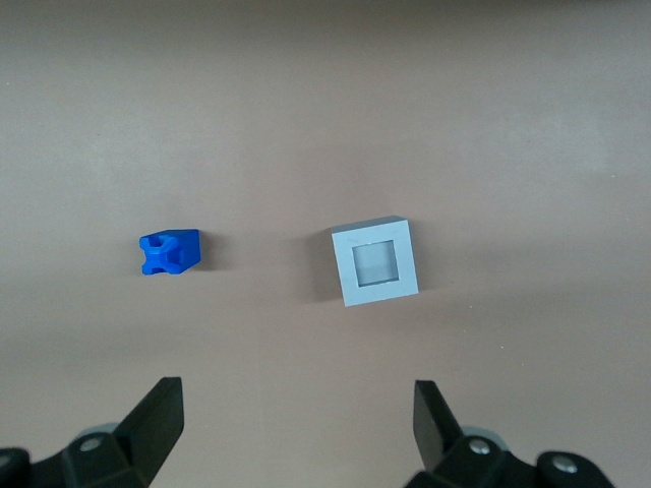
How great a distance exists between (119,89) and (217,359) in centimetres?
38.5

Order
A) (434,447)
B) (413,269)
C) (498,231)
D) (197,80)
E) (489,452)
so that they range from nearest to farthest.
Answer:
(489,452), (434,447), (413,269), (197,80), (498,231)

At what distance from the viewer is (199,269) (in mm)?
538

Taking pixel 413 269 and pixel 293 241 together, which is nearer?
pixel 413 269

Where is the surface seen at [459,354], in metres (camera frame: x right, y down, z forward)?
(0.186, 0.158, 0.564)

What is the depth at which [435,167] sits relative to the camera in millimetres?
528

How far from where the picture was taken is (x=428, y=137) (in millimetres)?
523

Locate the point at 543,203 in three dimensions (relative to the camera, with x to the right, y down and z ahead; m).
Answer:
(0.295, -0.057, 0.538)

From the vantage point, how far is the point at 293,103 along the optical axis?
0.512 metres

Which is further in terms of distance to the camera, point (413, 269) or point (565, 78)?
point (565, 78)

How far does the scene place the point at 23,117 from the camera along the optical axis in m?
0.505

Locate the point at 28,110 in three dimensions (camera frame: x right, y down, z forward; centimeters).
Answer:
(-39.1, -17.5, 50.4)

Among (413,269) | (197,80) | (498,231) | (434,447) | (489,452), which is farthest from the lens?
(498,231)

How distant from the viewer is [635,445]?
0.590m

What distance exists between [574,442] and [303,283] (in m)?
0.477

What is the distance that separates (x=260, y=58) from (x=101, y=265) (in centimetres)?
35.2

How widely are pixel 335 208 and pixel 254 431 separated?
346 mm

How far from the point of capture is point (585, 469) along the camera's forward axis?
0.088 m

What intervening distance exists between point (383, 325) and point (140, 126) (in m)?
0.425

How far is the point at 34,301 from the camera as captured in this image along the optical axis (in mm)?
537

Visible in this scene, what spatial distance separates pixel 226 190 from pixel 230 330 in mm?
196

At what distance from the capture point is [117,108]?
1.664 feet
